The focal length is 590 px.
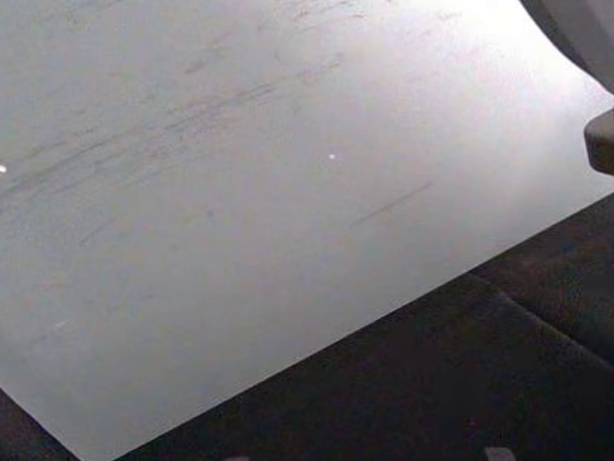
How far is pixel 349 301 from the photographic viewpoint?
767mm

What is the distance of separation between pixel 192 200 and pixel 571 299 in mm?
435

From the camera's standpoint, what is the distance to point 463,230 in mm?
784

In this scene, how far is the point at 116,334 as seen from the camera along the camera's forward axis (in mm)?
696

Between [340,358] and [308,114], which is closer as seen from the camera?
[340,358]

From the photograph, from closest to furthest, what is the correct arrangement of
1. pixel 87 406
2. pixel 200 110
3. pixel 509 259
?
pixel 509 259 < pixel 200 110 < pixel 87 406

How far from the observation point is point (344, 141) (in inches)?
27.65

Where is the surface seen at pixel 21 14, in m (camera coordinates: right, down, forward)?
(-0.269, -0.205, 0.578)

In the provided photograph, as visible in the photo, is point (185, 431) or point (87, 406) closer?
point (185, 431)

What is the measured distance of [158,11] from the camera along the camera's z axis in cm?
60.8

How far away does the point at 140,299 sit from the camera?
692 millimetres

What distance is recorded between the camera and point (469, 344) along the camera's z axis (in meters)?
0.368

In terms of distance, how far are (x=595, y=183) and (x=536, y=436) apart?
64.1 centimetres

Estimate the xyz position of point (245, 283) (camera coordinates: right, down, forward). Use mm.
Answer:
(-73, 64, 721)

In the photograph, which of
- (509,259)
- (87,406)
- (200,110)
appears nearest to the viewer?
(509,259)

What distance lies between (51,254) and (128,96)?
18.8cm

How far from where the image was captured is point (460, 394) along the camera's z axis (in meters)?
0.331

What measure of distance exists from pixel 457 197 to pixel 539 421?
1.646 feet

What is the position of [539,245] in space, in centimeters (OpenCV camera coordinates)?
(17.6, 1.1, 43.6)

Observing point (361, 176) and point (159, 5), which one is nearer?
point (159, 5)

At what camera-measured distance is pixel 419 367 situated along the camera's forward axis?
0.368 m

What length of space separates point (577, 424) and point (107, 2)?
0.555 m

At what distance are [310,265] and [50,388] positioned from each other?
33.2cm
